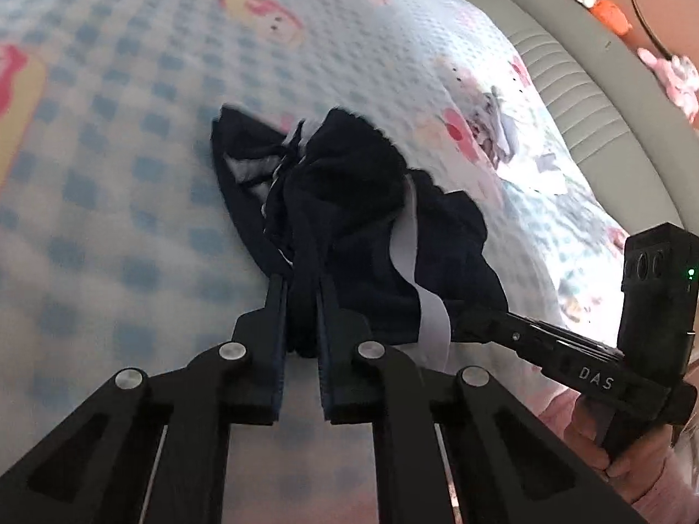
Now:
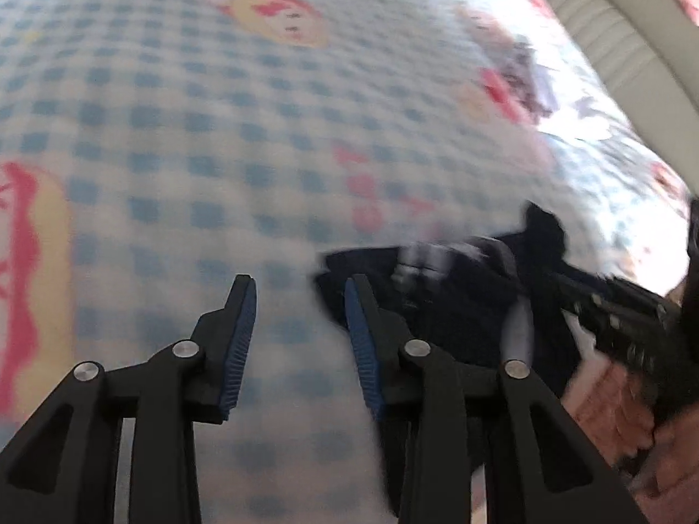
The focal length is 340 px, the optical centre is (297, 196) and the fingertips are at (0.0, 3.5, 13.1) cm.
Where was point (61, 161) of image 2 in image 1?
[52, 54]
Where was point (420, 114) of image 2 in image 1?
[373, 121]
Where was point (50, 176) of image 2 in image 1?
[40, 60]
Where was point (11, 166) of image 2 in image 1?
[10, 47]
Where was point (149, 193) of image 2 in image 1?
[113, 97]
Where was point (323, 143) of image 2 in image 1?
[273, 110]
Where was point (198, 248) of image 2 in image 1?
[139, 145]
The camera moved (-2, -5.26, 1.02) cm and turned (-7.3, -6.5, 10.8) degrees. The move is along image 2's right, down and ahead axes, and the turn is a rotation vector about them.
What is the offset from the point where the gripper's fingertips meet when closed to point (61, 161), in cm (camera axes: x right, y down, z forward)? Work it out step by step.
Match in image 1: (52, 54)
Lens distortion: too large to triangulate
Depth ≈ 13.1 cm
Right of the camera ≈ -11.1 cm
Down from the camera ≈ -1.6 cm
Offset = (right, down, depth) - fingertips = (-11.1, -1.6, 13.1) - (0.0, 3.5, 13.1) = (-11.1, -5.1, 0.0) cm
Would the fingertips close on that exact spot? no
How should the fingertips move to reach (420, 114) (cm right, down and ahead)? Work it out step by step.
Match in image 1: (373, 121)
Lens distortion: small
Without the rotation = (373, 121) rotated by (7.3, 6.5, -10.8) degrees = (398, 53)
Disparity in y = 53 - 114 = -61 px
Pixels from centre = 53 - 196 = -143 px
Depth = (focal length × move down - pixels from centre × move ahead) / disparity = (340 × (-5.26) - (-143) × 1.02) / (-61) = (-1788.4 - (-145.86)) / (-61) = -1642.54 / (-61) = 26.9 cm
Right of the camera ≈ 10.4 cm
Down from the camera ≈ -7.0 cm
Offset = (right, down, depth) - fingertips = (10.4, -7.0, 26.9) - (0.0, 3.5, 13.1) = (10.4, -10.5, 13.8) cm
Would the fingertips close on that exact spot? no
